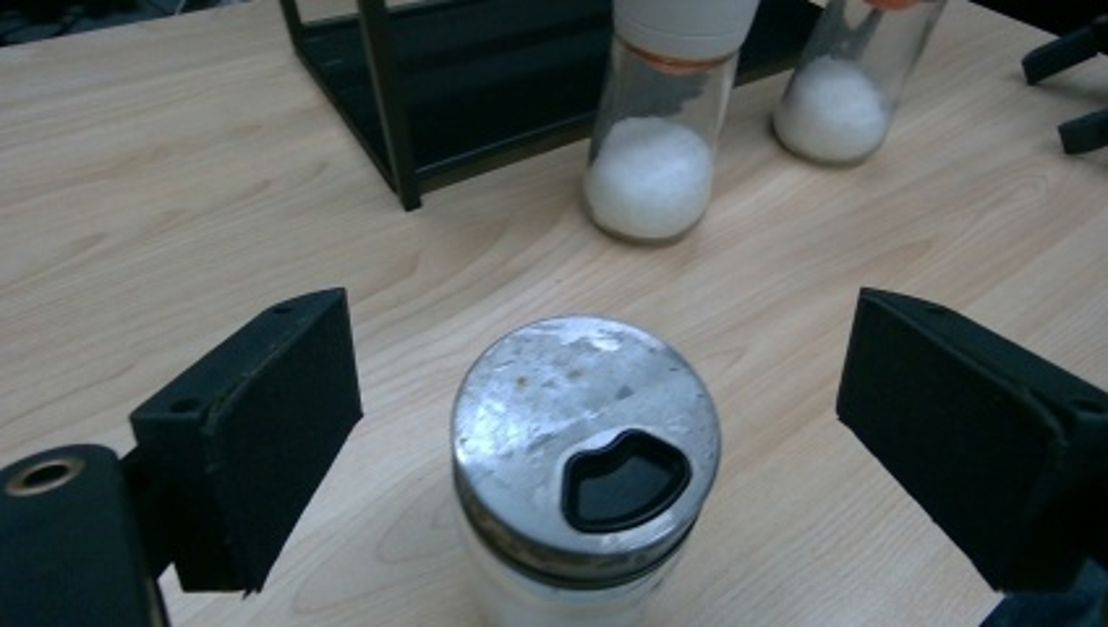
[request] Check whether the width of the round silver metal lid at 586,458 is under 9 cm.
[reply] Yes.
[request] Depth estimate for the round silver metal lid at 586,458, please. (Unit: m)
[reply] About 0.102 m.
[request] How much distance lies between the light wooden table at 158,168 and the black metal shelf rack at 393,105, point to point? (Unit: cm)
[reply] About 16.3 cm.
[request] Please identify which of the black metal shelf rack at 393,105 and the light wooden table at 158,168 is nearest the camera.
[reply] The black metal shelf rack.
